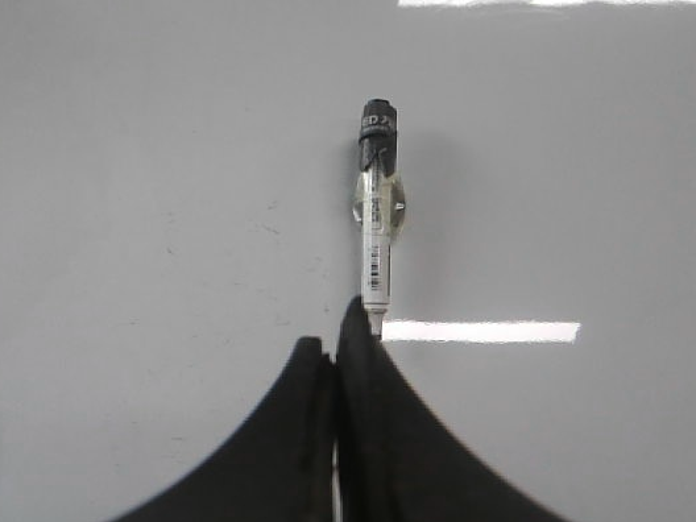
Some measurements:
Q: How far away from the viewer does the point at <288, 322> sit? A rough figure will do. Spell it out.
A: Thirty-five centimetres
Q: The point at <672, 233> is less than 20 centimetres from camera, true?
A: No
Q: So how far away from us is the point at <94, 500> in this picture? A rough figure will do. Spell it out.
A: Thirty-three centimetres
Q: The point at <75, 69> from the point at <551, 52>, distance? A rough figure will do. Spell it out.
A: Twenty-eight centimetres
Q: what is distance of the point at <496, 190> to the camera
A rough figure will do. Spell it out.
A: Thirty-seven centimetres
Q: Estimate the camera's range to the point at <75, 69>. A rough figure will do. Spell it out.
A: Thirty-seven centimetres
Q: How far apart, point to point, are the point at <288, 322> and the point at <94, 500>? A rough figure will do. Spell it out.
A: Thirteen centimetres
